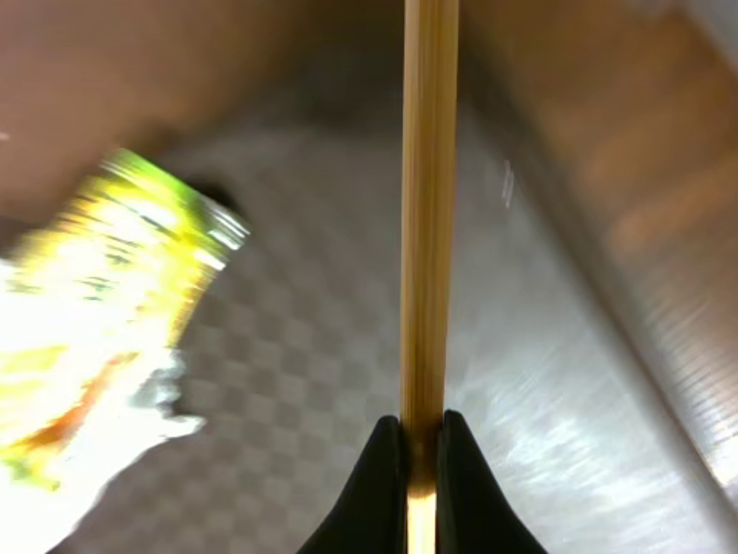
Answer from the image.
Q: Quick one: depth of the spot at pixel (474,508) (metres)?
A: 0.060 m.
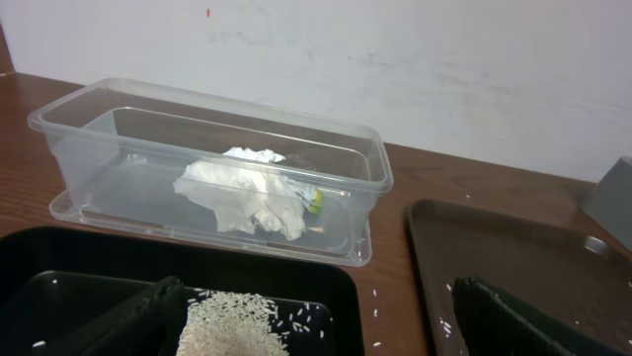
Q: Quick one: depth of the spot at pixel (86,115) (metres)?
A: 0.334 m.
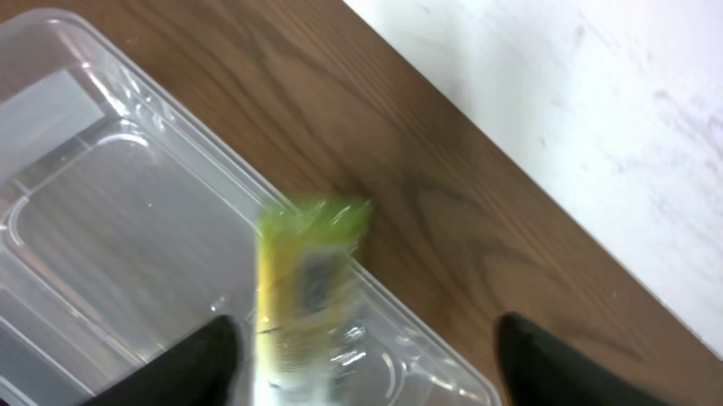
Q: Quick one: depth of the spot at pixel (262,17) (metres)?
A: 0.337 m.
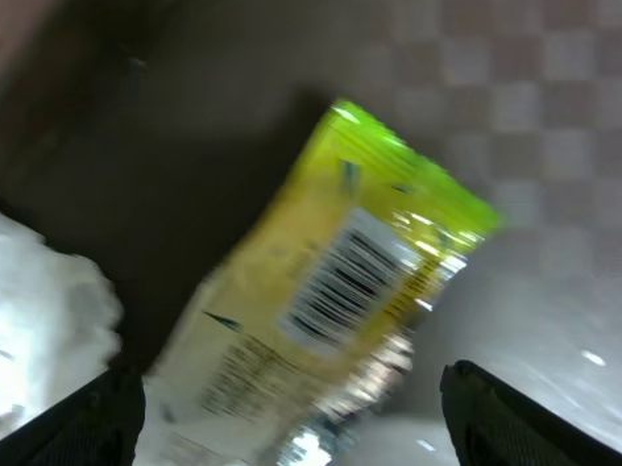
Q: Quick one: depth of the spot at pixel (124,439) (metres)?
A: 0.095 m.
